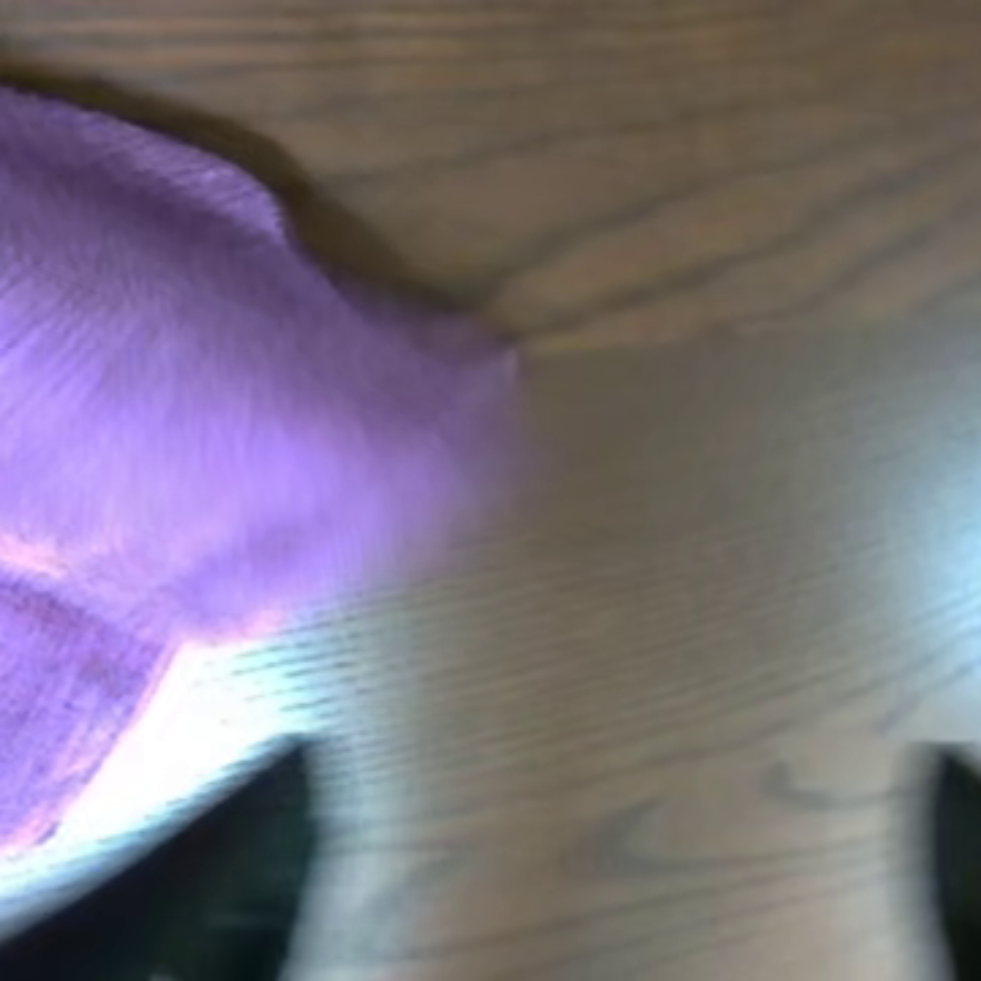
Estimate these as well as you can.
The gripper-frame move from the fingertips to the cloth at 28,268 is 5 inches left, 1 inch up and 4 inches forward.
